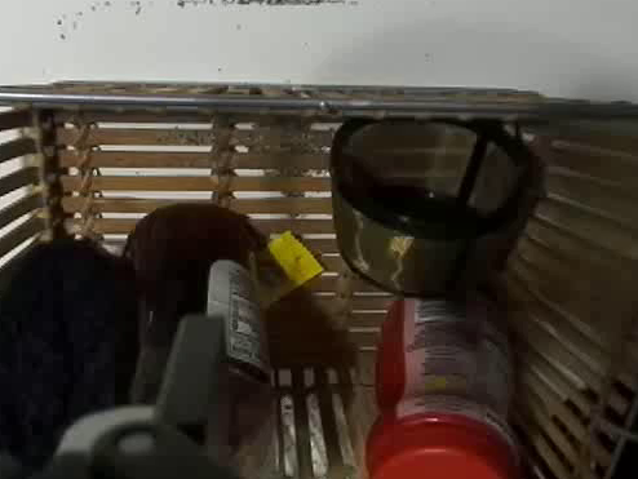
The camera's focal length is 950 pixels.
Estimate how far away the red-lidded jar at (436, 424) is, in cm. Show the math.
Real size ≈ 6.0 cm
Edges: (373, 424), (508, 424)
Size in pixels = 508 - 373 = 135 px
Depth = focal length * real size / size in pixels = 950 * 6.0 / 135 = 42.2 cm
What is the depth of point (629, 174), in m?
0.43
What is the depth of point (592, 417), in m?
0.48
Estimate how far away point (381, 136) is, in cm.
44.6
